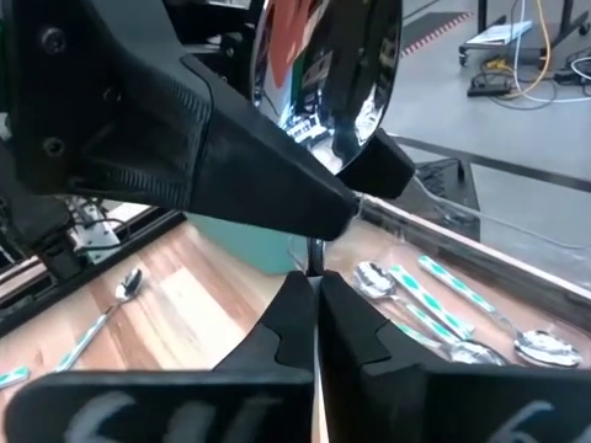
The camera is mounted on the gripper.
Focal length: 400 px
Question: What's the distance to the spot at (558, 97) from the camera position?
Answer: Roughly 2240 mm

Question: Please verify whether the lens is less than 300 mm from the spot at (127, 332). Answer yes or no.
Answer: No

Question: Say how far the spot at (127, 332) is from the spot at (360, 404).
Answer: Roughly 505 mm

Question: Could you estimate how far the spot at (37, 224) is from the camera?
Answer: Roughly 520 mm

